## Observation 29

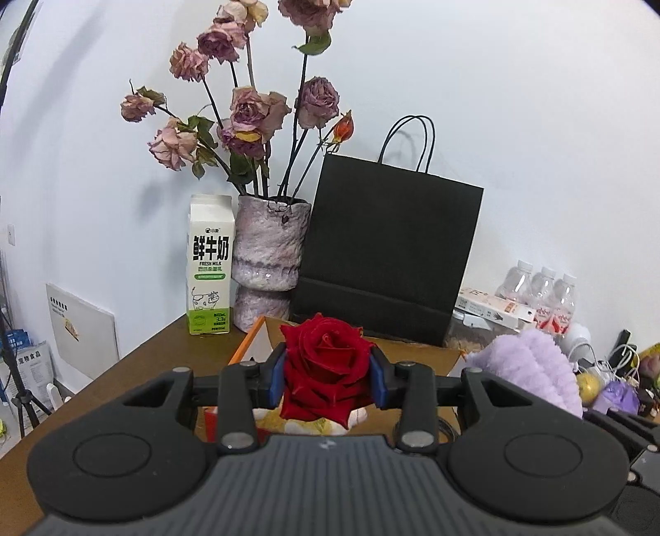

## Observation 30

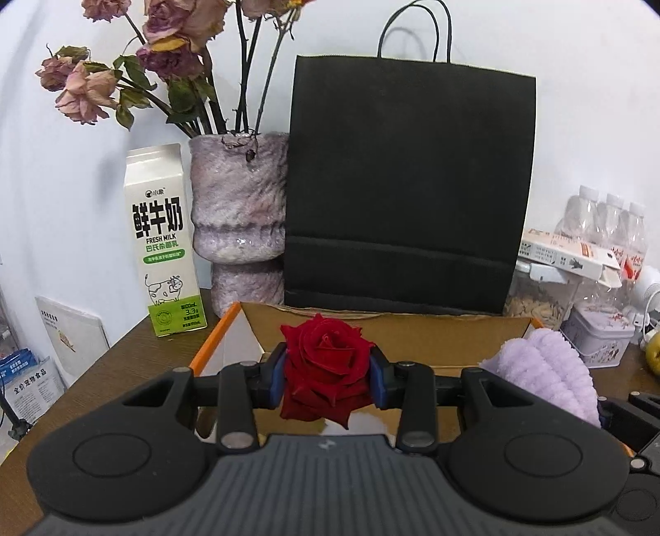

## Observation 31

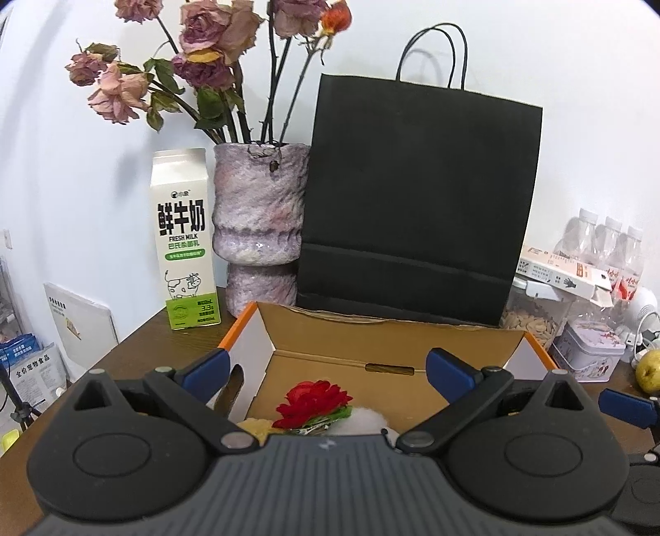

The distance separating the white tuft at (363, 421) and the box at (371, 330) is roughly 12.3 cm.
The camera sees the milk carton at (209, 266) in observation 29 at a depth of 46.0 cm.
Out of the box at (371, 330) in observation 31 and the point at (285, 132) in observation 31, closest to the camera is the box at (371, 330) in observation 31.
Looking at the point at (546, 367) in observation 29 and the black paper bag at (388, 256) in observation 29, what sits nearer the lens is the point at (546, 367) in observation 29.
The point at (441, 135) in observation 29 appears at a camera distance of 49.3 cm.
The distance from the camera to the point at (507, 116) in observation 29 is 45.6 cm.
